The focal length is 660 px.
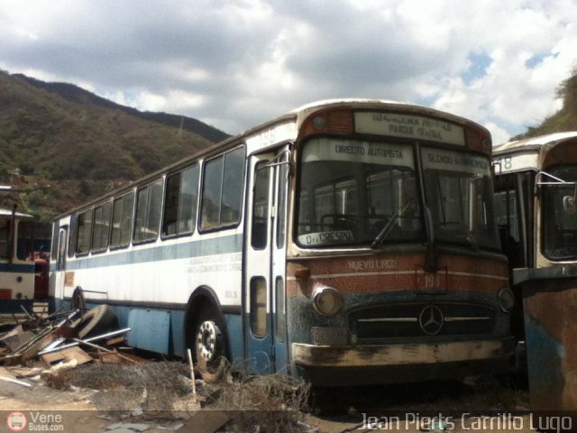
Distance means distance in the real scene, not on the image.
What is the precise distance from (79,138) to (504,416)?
7835cm

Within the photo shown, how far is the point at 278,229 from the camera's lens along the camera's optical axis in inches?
247

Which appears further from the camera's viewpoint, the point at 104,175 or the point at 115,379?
the point at 104,175

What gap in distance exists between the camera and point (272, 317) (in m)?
6.33

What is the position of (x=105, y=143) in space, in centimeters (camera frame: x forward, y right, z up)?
(7888, -2207, 873)

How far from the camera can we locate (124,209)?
38.2ft

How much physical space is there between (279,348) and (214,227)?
7.15 ft

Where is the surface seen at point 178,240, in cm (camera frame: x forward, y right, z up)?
(890, -149, -32)

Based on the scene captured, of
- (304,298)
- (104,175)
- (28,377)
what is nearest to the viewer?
(304,298)

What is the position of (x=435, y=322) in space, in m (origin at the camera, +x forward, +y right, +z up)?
(6.07, 1.36, -0.98)

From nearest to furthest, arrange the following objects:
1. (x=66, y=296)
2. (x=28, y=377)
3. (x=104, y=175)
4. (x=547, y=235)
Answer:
(x=547, y=235), (x=28, y=377), (x=66, y=296), (x=104, y=175)

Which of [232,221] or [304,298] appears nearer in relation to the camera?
[304,298]

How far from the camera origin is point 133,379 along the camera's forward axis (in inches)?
291

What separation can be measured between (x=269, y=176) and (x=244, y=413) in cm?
238

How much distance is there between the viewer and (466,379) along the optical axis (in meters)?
7.55

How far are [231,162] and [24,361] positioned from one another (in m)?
4.85

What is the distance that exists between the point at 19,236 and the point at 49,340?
4601 millimetres

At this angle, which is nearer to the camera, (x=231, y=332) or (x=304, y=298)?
(x=304, y=298)

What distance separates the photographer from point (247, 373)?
6.52m

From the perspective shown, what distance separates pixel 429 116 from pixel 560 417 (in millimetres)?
3064

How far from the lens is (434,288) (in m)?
6.06

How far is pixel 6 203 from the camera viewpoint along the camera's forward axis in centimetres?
4503

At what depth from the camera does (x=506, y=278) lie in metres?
6.67
